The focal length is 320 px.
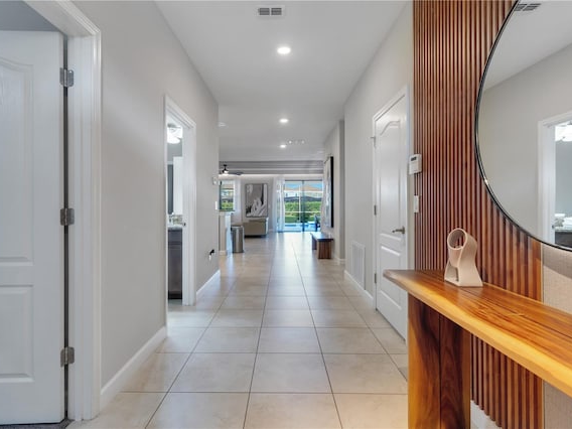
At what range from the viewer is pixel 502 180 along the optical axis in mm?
1476

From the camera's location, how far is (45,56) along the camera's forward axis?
65.5 inches

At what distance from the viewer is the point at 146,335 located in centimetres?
246

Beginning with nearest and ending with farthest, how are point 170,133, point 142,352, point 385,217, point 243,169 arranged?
point 142,352
point 385,217
point 170,133
point 243,169

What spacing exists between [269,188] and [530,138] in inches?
529

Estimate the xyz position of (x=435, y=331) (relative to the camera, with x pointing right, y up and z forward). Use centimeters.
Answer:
(73, -57, 159)

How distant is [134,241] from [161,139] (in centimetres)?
100

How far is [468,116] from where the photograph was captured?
1.76 metres

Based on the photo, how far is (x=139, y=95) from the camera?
2.36m

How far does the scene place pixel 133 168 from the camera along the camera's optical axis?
226 centimetres

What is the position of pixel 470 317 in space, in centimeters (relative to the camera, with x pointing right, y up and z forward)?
(61, -34, 109)

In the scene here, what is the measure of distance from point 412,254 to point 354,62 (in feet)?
7.91

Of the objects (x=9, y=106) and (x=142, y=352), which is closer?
(x=9, y=106)

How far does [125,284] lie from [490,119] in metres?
2.32

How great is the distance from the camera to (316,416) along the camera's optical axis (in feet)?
5.85

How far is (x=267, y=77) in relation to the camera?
4.22 m

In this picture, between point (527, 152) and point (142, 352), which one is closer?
point (527, 152)

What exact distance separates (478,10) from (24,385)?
10.0 ft

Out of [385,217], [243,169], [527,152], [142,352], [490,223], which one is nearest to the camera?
[527,152]

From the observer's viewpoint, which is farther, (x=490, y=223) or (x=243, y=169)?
(x=243, y=169)

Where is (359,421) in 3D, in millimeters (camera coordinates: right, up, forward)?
(391, -1116, 1747)

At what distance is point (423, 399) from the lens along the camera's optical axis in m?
1.57

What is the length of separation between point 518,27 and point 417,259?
1.58m
